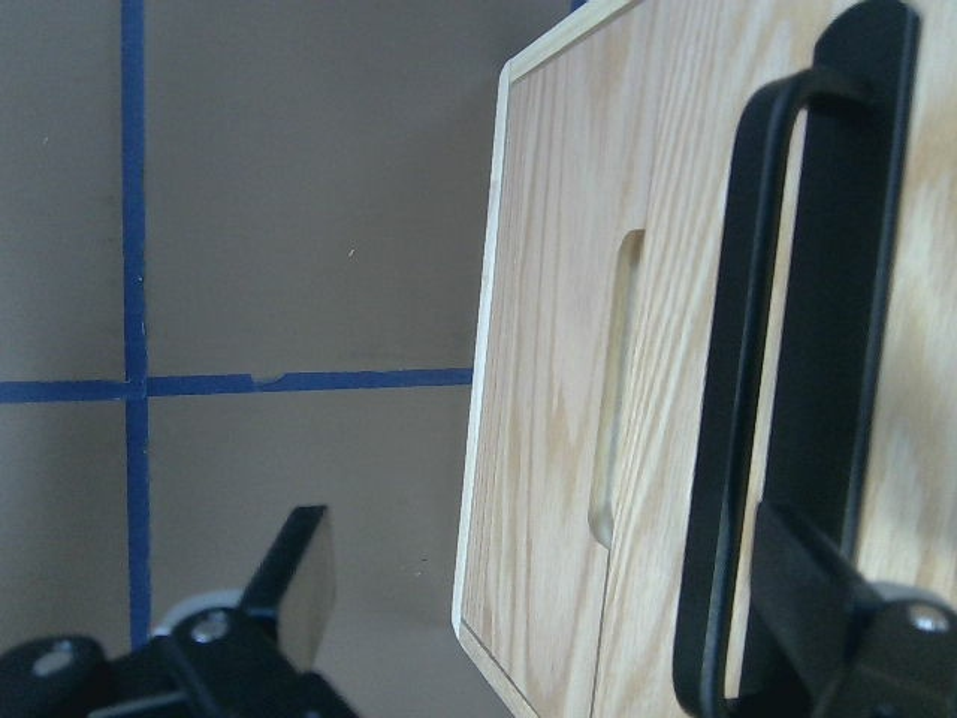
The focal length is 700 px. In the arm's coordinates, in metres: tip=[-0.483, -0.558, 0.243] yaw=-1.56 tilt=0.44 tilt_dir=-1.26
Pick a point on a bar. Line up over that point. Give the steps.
Bar: pixel (733, 374)
Going straight down, the gripper lands at: (339, 397)
Error right in the image ≈ 0.045 m
Error up in the image ≈ 0.034 m
Image right, in the arm's axes = (cos(yaw), sin(yaw)) = (cos(-1.56), sin(-1.56)) = (0.011, -1.000)
Image up, in the arm's axes = (-sin(yaw), cos(yaw)) = (1.000, 0.011)
Move = error right · image right + error up · image up = 0.045 · (0.011, -1.000) + 0.034 · (1.000, 0.011) = (0.034, -0.045) m
New position = tip + move = (-0.483, -0.558) + (0.034, -0.045) = (-0.449, -0.603) m
Length of the move = √(0.034² + (-0.045)²) = 0.056 m
Lined up to begin with (within 0.02 m)? 0.056 ≥ 0.02, so no
